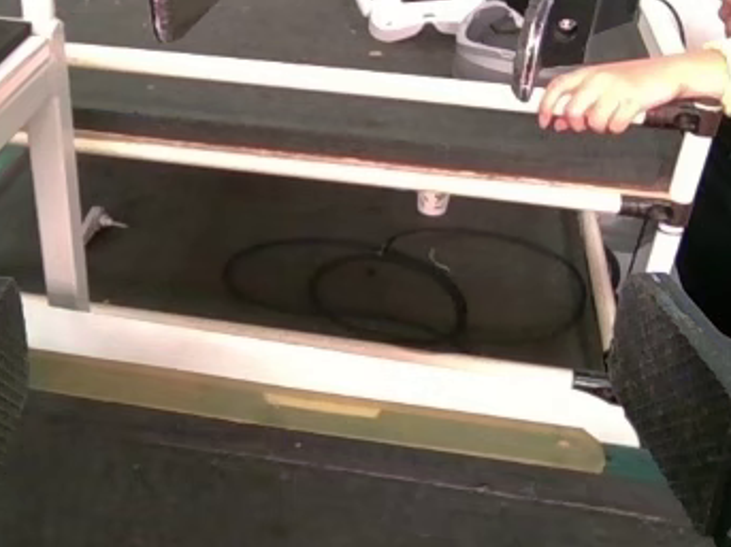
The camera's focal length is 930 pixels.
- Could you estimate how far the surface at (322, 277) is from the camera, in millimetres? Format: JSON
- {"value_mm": 1558}
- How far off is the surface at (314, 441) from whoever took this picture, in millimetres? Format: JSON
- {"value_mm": 624}
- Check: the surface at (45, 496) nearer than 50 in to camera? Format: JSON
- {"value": true}
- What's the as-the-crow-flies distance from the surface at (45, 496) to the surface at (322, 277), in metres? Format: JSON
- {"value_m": 1.014}
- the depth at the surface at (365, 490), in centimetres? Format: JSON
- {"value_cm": 59.5}
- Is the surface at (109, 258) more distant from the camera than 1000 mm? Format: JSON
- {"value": true}
